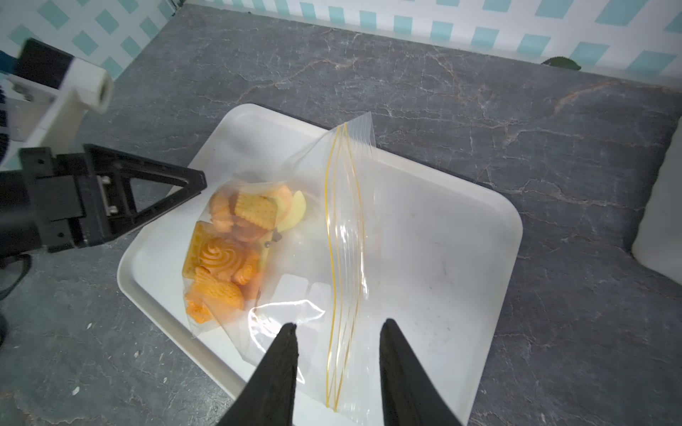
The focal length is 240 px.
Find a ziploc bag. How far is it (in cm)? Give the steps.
Pixel: (282, 259)
Opposite edges: (183, 266), (376, 268)
Apparent span = √((376 - 183)² + (268 - 266)²) = 193 px
Physical span ≈ 19.1 cm
Depth = focal length × physical span / apparent span = 240 × 19.1 / 193 = 23.8 cm
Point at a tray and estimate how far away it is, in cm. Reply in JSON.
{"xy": [451, 224], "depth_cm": 24.5}
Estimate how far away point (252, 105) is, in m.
0.348
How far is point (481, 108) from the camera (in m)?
0.292
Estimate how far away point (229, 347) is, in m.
0.243
